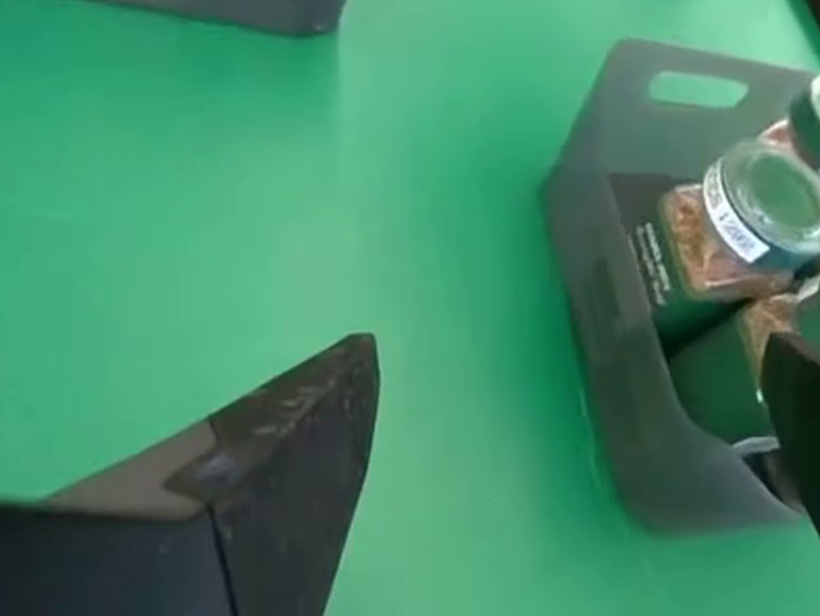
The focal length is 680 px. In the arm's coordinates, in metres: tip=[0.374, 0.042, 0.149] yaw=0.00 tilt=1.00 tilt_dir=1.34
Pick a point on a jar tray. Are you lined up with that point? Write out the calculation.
Jar tray: at (639, 358)
Where the gripper would land if lowered straight down: (383, 554)
Offset right in the picture ≈ 0.082 m
Offset up in the picture ≈ 0.066 m
Picture right, in the arm's axes = (cos(yaw), sin(yaw)) = (cos(0.00), sin(0.00)) = (1.000, 0.000)
Picture up, in the arm's axes = (-sin(yaw), cos(yaw)) = (0.000, 1.000)
Move = offset right * picture right + offset up * picture up = 0.082 * (1.000, 0.000) + 0.066 * (0.000, 1.000) = (0.082, 0.066) m
New position = tip + move = (0.374, 0.042) + (0.082, 0.066) = (0.456, 0.108) m
Length of the move = sqrt(0.082^2 + 0.066^2) = 0.105 m
Lined up (within 0.02 m)? 0.105 >= 0.02, so no
